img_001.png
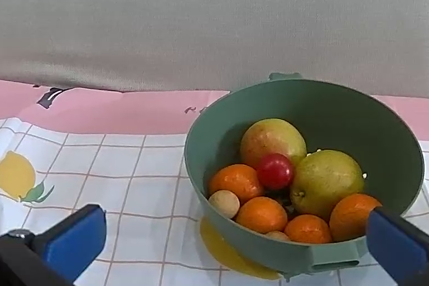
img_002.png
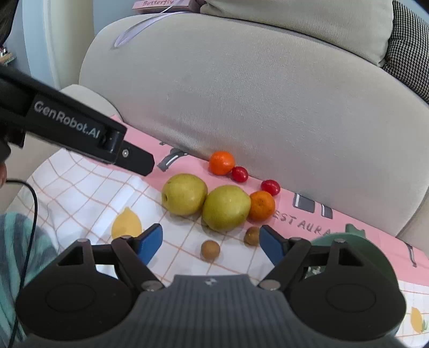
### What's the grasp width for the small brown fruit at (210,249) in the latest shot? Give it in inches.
About 1.0 in

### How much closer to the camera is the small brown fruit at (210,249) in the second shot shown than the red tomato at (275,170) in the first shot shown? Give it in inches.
3.9 in

